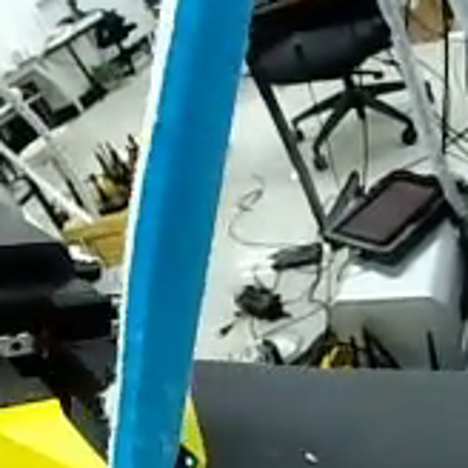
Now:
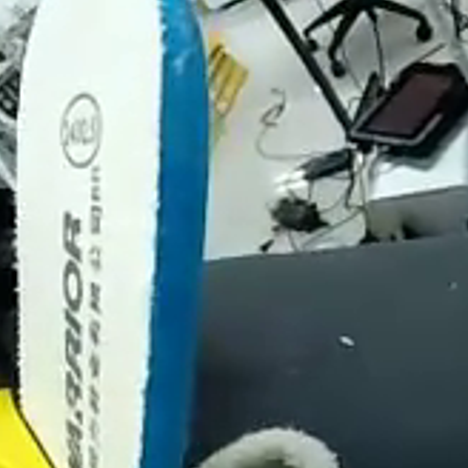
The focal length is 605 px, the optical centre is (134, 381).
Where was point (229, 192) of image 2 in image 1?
hidden
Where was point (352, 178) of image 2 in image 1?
[319, 273]
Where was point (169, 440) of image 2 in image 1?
moved
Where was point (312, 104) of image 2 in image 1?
[290, 194]
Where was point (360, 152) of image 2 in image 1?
[331, 250]
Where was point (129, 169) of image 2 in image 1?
moved
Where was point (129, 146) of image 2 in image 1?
moved
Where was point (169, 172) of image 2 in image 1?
moved
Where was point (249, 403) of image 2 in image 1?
out of view
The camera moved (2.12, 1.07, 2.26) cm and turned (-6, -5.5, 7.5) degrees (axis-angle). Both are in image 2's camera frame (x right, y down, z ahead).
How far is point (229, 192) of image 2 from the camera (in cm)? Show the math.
Same point in image 1: hidden, so can't triangulate
Depth by eye ~ 197.6 cm
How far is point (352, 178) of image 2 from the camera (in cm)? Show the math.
Same point in image 1: (319, 273)
Lens distortion: too large to triangulate
Depth by eye ~ 157.3 cm
